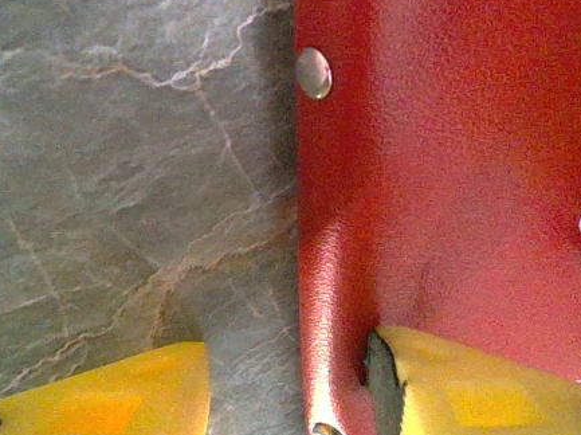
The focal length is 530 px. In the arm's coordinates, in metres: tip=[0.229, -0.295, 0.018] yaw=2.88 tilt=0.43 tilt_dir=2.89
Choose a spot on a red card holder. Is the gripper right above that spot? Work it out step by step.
Red card holder: at (511, 59)
Going straight down, the gripper lands at: (290, 351)
Gap right in the image ≈ 0.029 m
Gap up in the image ≈ 0.052 m
Image right, in the arm's axes = (cos(yaw), sin(yaw)) = (cos(2.88), sin(2.88)) = (-0.966, 0.259)
Image up, in the arm's axes = (-sin(yaw), cos(yaw)) = (-0.259, -0.966)
Move = gap right × image right + gap up × image up = 0.029 × (-0.966, 0.259) + 0.052 × (-0.259, -0.966) = (-0.041, -0.043) m
Goal = tip + move = (0.229, -0.295) + (-0.041, -0.043) = (0.188, -0.338) m
Length of the move = √((-0.041)² + (-0.043)²) = 0.059 m
Lined up (within 0.02 m)? 0.059 ≥ 0.02, so no
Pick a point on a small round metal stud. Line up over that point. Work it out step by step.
Small round metal stud: at (311, 66)
Going straight down, the gripper lands at: (290, 351)
Gap right in the image ≈ 0.002 m
Gap up in the image ≈ 0.053 m
Image right, in the arm's axes = (cos(yaw), sin(yaw)) = (cos(2.88), sin(2.88)) = (-0.966, 0.259)
Image up, in the arm's axes = (-sin(yaw), cos(yaw)) = (-0.259, -0.966)
Move = gap right × image right + gap up × image up = 0.002 × (-0.966, 0.259) + 0.053 × (-0.259, -0.966) = (-0.016, -0.051) m
Goal = tip + move = (0.229, -0.295) + (-0.016, -0.051) = (0.213, -0.346) m
Length of the move = √((-0.016)² + (-0.051)²) = 0.053 m
Lined up to begin with (within 0.02 m)? 0.053 ≥ 0.02, so no
